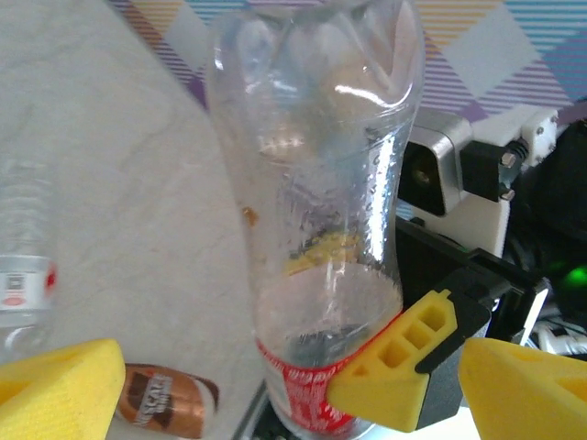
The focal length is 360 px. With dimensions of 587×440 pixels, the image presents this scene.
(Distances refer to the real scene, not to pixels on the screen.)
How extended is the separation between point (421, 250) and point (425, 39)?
44.5cm

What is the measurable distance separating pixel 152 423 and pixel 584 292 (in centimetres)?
35.9

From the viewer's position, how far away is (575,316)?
0.223 metres

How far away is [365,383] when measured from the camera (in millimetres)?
135

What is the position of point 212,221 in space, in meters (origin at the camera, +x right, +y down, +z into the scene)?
(-0.115, 0.000, 0.547)

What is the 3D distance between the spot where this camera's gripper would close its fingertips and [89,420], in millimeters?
48

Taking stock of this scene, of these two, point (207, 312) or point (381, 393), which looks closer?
point (381, 393)

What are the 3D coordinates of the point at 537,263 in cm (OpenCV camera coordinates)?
(14.6, 2.5, 20.9)

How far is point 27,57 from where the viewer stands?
0.467 meters

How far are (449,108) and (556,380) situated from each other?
554mm

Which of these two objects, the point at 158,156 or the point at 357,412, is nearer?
the point at 357,412

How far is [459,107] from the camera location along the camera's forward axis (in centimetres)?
53.8

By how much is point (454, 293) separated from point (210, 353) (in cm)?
37.1

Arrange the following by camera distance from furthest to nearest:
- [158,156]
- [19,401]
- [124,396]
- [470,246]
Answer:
[158,156] → [124,396] → [470,246] → [19,401]

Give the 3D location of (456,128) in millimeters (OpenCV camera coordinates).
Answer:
(68, -37, 144)

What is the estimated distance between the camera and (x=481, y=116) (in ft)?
1.752

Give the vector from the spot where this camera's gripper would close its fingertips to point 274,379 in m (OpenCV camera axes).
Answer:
(-0.006, 0.031, 0.057)

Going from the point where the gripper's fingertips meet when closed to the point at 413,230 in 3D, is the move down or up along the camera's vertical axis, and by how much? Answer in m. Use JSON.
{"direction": "up", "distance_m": 0.030}

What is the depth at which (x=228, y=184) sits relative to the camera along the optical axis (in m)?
0.602

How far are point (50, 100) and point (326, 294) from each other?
1.621 ft

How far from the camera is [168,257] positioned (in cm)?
47.4

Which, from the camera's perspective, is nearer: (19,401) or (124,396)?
(19,401)

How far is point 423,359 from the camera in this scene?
0.135 metres

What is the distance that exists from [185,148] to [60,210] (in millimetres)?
218

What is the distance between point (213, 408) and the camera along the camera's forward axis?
36.2 centimetres

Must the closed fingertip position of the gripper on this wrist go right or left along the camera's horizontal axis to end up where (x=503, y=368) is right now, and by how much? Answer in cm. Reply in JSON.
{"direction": "right", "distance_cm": 4.5}

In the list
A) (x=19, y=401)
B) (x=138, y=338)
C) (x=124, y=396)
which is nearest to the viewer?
(x=19, y=401)
